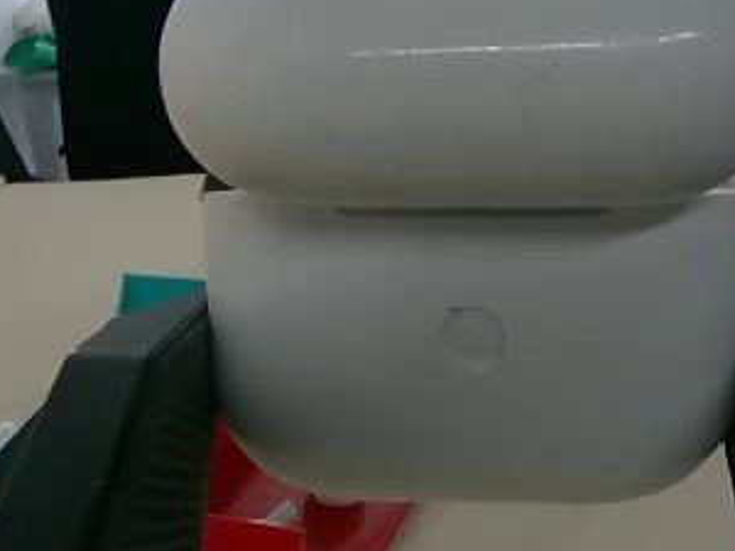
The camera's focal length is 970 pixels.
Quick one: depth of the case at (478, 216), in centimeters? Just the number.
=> 8.6
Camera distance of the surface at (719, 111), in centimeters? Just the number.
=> 7.7
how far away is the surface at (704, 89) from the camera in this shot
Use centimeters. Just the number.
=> 7.7
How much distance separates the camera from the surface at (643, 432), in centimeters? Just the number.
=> 8.5
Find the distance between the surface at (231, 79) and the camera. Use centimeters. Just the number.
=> 8.2
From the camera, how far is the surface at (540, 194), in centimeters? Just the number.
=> 8.1
